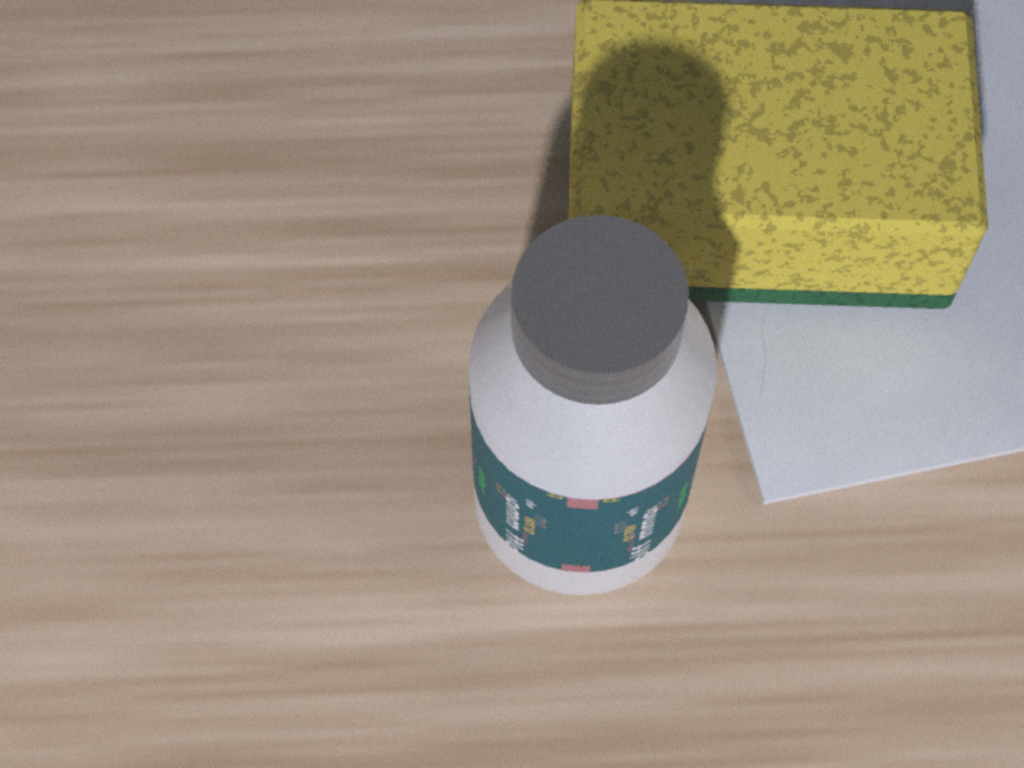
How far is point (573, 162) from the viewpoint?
39.6 cm

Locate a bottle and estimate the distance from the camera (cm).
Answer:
[588, 406], 32.6 cm

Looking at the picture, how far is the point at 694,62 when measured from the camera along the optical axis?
1.328 feet

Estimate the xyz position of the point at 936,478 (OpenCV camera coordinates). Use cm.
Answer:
(9.1, 2.0, 40.8)

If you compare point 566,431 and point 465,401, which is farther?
point 465,401

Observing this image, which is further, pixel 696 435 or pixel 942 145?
pixel 942 145

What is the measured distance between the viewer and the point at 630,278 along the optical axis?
0.320 m

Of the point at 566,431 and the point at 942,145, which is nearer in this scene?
the point at 566,431

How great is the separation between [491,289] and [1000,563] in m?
0.126

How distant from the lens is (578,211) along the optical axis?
39.0 cm

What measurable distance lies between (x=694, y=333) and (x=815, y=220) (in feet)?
0.210

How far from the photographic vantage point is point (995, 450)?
0.408 metres

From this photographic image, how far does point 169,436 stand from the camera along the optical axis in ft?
1.348

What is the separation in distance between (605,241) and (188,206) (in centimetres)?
14.4

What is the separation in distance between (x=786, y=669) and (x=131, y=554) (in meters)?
0.139

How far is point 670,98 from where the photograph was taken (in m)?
0.401

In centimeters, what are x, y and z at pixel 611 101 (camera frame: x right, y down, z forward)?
(2.1, -6.0, 40.1)

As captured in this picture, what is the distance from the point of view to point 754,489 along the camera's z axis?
1.333 feet
